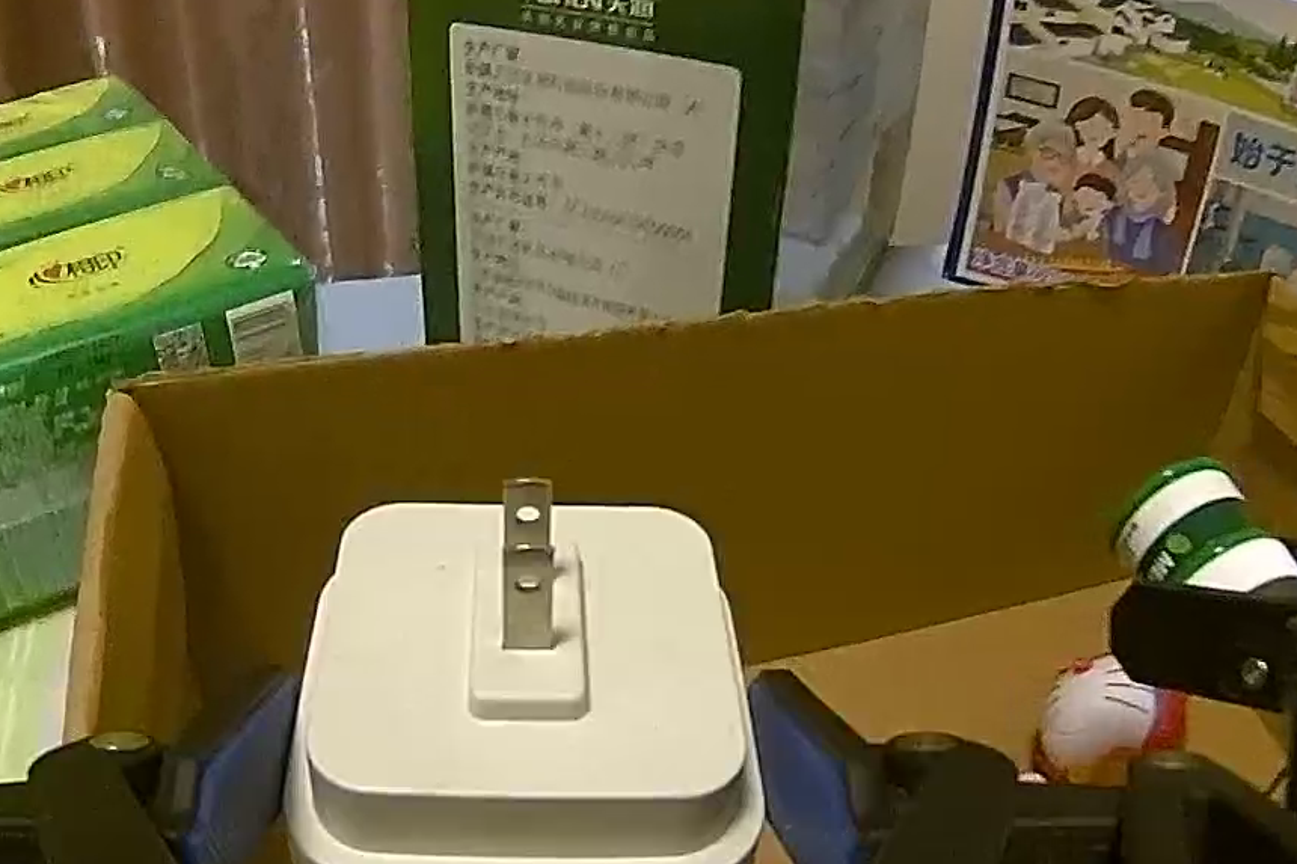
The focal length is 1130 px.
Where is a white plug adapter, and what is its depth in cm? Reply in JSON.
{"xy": [527, 747], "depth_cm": 12.5}
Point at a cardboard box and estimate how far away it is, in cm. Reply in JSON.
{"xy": [670, 52], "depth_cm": 30.2}
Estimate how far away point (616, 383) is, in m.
0.260
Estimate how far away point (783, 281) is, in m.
0.338
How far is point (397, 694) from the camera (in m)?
0.131
